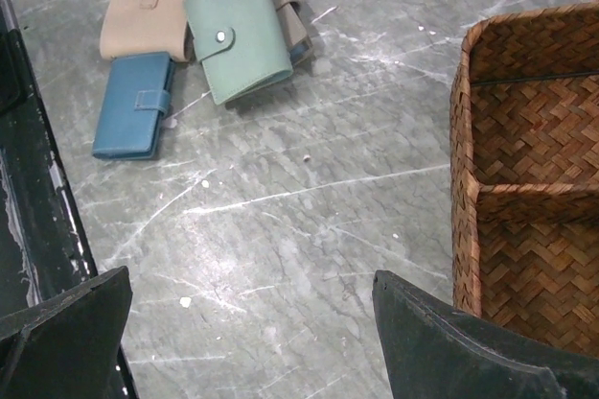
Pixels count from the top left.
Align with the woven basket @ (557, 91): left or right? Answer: right
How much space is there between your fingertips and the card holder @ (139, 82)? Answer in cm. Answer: 32.4
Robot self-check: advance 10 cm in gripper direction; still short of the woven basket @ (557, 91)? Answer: yes
